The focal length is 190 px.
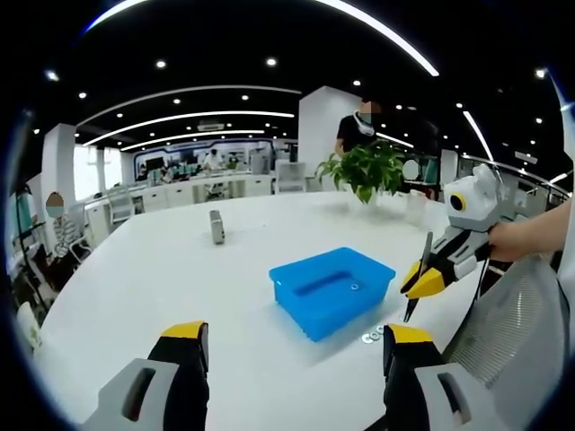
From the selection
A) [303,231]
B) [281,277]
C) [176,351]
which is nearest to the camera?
[176,351]

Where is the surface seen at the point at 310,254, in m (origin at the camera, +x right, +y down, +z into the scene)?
(0.028, 0.049, 0.440)

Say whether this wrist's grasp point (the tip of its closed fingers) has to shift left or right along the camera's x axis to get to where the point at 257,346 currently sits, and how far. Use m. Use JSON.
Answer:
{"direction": "left", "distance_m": 0.054}

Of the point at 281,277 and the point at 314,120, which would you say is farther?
the point at 314,120

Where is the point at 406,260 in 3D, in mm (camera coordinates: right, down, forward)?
(262, 66, 404)

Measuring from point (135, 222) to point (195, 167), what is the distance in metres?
4.484

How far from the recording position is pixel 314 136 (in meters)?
2.979

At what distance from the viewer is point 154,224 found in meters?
0.641

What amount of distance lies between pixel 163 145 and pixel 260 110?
2.963 meters

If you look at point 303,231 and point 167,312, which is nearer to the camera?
point 167,312

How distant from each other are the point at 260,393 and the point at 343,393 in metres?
0.085

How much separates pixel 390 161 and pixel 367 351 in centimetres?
68.8

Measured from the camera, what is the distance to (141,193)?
74.02 inches

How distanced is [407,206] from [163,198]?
261.7cm

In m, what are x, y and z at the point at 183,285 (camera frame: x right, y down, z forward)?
(-0.217, 0.097, 0.303)

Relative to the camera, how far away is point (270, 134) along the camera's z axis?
4673mm

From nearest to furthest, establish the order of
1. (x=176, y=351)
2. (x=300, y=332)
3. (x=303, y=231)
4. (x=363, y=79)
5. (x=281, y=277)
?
(x=176, y=351) → (x=300, y=332) → (x=281, y=277) → (x=303, y=231) → (x=363, y=79)

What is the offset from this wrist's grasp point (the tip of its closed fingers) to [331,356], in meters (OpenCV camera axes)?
(0.036, 0.087, 0.075)

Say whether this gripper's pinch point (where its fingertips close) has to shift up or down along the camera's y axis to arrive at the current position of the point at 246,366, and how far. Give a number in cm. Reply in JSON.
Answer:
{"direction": "down", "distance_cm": 9.3}

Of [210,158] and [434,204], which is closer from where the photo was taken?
[434,204]

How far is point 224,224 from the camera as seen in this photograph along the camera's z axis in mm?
628

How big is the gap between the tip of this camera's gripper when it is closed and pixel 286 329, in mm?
138

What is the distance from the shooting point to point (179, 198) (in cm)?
212.3

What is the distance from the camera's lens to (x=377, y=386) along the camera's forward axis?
5.61 inches

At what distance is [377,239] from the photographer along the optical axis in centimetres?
52.8

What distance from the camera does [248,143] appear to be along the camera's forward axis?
4.635 metres

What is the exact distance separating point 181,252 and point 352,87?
3.613 meters
